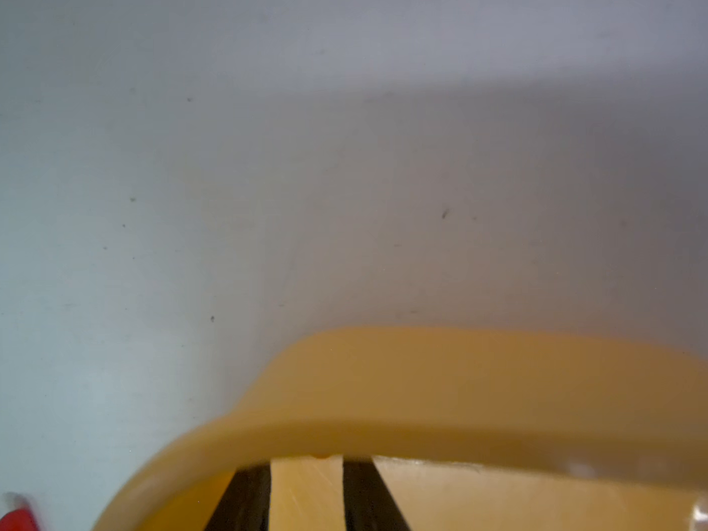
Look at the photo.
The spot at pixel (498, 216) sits 3.9 in from the camera.
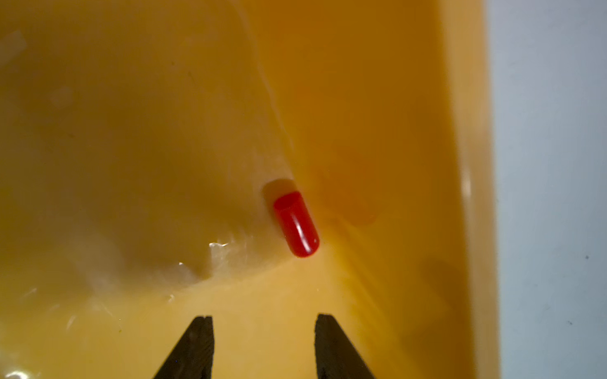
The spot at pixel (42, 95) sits 2.7 in from the camera.
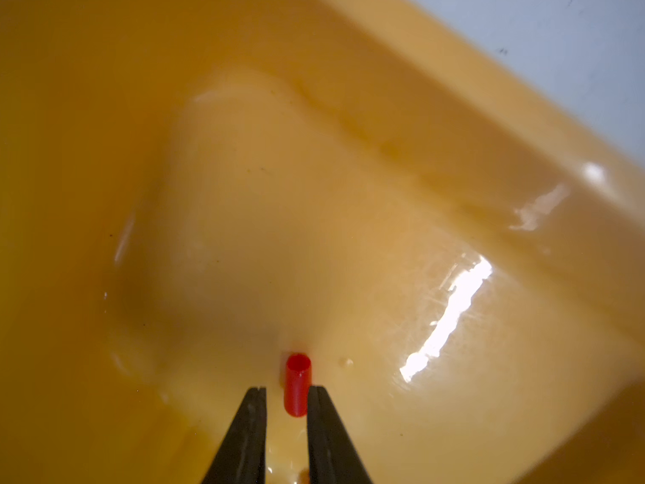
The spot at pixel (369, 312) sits 4.7 in from the camera.
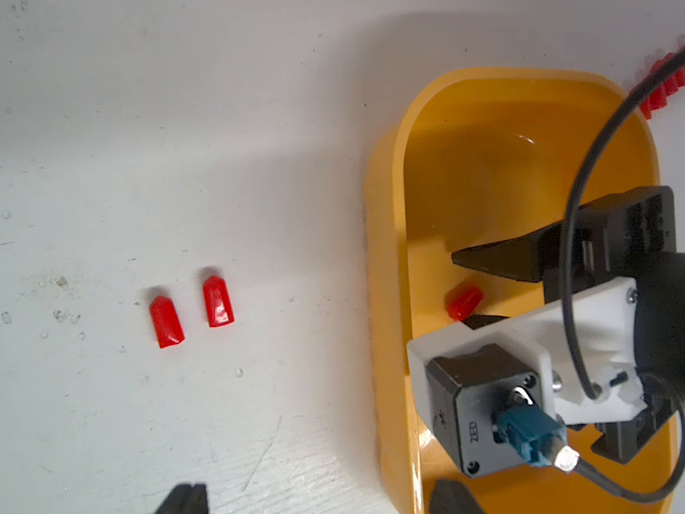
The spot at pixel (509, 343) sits 7.3 in from the camera.
